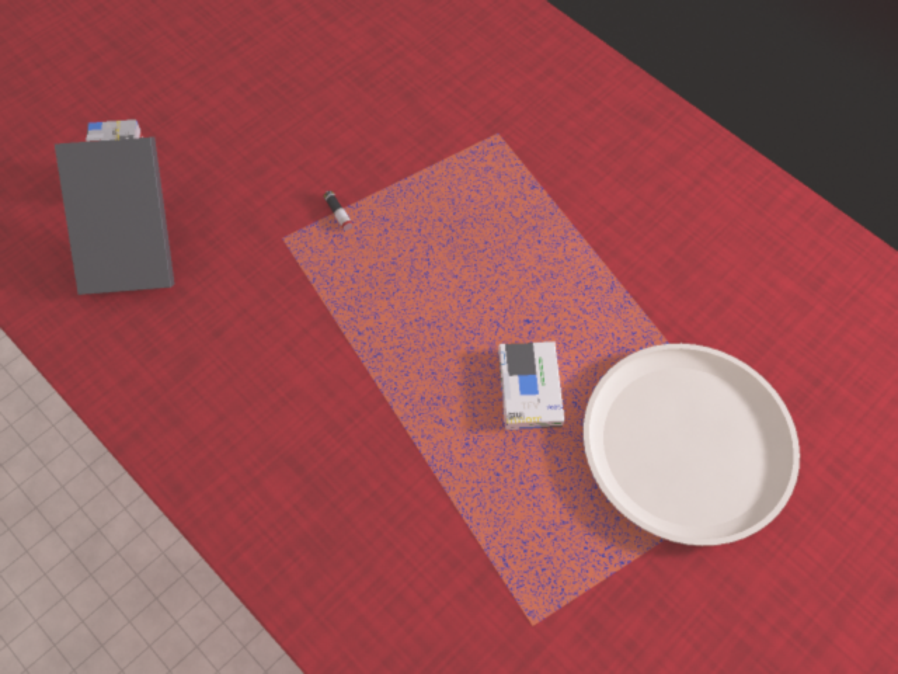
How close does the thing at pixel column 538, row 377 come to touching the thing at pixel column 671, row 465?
17 millimeters.
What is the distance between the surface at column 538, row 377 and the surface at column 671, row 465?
136 millimeters.
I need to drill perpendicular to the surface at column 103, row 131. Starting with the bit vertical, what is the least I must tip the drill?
0 deg.
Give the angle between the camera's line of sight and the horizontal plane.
62 deg.
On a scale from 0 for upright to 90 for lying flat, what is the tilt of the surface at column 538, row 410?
90 deg.
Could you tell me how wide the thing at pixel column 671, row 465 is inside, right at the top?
174 millimeters.
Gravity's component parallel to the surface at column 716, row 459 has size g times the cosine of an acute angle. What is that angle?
90 deg.
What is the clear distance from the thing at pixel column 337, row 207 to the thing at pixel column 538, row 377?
192 millimeters.
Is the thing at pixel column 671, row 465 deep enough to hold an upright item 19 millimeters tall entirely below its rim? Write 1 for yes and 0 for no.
0
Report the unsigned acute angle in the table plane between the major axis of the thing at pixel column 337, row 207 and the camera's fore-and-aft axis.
32 deg.
